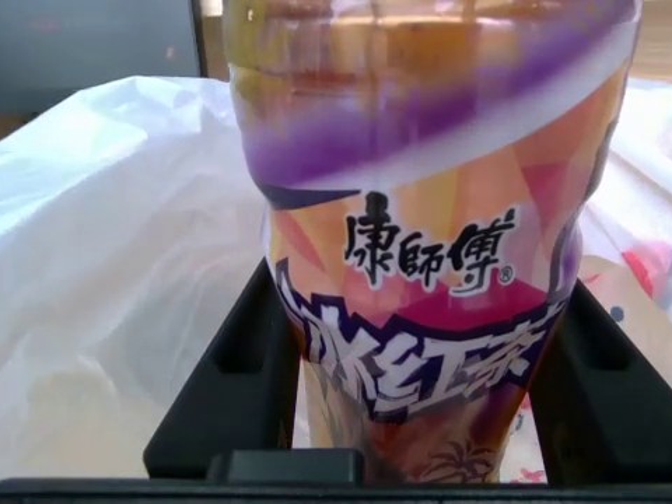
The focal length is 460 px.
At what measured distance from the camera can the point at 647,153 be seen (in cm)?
17.5

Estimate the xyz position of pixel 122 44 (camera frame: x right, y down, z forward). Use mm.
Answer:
(-150, -147, 335)

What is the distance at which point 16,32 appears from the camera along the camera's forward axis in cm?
34.3

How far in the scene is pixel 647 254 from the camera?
176 mm

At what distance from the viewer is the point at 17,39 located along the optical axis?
1.131 feet

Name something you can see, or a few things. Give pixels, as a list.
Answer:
- bag (94, 266)
- bottle (438, 240)

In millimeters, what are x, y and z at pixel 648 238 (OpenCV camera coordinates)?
(128, -5, 176)

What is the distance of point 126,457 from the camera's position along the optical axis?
0.17m

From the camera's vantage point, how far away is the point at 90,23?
0.34 m

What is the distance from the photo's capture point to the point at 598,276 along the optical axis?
18.8cm

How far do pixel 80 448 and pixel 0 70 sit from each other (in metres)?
0.32

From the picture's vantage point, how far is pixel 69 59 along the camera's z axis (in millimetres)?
343
